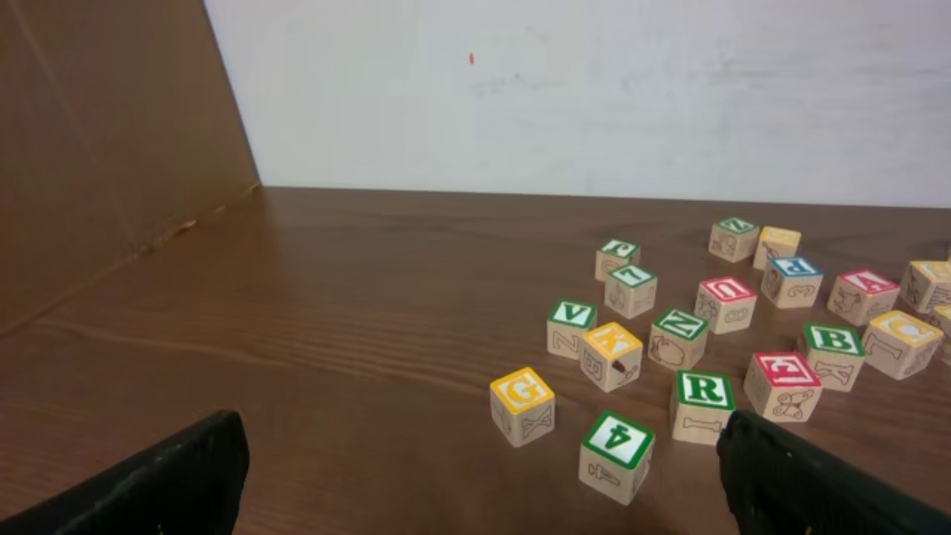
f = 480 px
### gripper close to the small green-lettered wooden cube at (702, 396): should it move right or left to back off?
left

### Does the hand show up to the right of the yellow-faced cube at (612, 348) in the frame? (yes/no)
no

